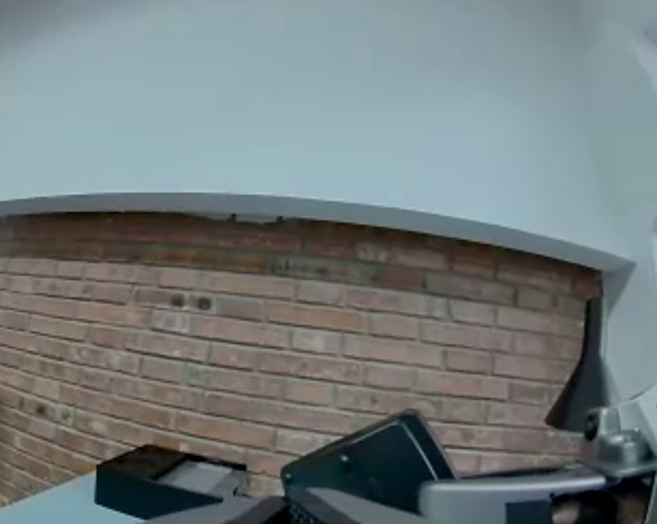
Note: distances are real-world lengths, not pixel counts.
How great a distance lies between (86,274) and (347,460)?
883 mm

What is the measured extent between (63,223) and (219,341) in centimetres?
64.1

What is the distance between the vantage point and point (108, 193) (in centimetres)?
67.7

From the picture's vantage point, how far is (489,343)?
71.7 centimetres

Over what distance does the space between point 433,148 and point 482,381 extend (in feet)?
1.775

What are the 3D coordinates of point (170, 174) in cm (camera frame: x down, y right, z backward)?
(-21.3, -35.3, -69.0)

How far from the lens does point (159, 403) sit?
2.093 ft

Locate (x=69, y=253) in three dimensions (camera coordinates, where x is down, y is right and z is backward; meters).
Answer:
(-0.058, -0.738, -0.766)

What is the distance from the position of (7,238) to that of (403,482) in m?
1.292

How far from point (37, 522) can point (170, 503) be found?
224 mm

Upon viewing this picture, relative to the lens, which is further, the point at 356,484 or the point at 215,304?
the point at 215,304

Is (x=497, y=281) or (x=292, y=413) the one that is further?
(x=497, y=281)

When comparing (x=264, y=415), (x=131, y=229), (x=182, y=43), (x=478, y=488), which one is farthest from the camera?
(x=182, y=43)

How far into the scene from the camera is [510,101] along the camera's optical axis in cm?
80.9

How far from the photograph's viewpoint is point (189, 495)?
0.403m

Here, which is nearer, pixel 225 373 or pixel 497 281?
pixel 225 373

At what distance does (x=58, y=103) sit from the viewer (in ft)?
2.597

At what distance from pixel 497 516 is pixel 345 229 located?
2.323 feet

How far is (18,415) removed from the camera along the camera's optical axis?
59.2 centimetres

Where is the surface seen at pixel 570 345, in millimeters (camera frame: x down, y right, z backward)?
(183, 626, -721)

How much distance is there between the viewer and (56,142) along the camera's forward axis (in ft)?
2.416

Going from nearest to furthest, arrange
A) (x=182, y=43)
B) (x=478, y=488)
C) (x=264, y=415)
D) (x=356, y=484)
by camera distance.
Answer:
(x=478, y=488) → (x=356, y=484) → (x=264, y=415) → (x=182, y=43)

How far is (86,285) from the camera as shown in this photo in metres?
0.734
